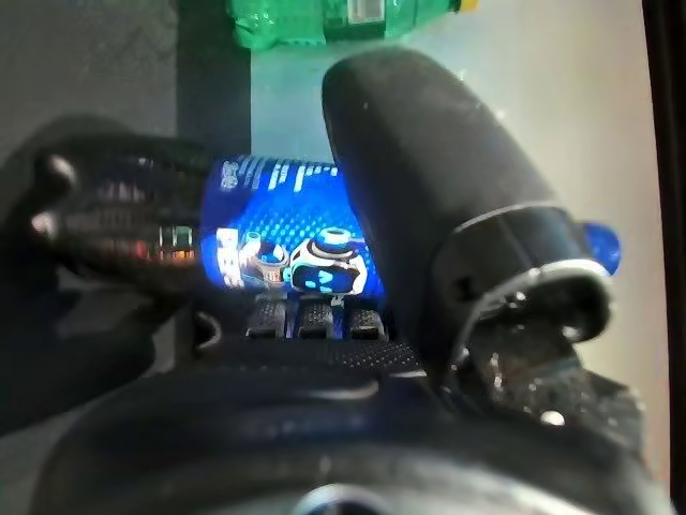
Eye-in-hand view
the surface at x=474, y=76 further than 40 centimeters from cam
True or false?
false
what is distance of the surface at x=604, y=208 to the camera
around 29.9 centimeters
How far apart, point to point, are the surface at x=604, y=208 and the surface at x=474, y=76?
around 17.2 centimeters
